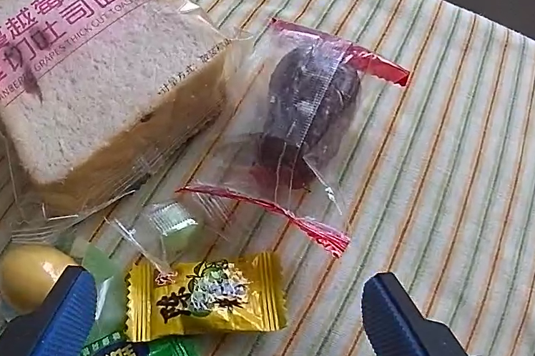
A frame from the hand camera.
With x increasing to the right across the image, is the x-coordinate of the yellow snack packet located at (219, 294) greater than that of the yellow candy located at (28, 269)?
yes

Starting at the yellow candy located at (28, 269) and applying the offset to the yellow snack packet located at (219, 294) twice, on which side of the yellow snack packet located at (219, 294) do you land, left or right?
right

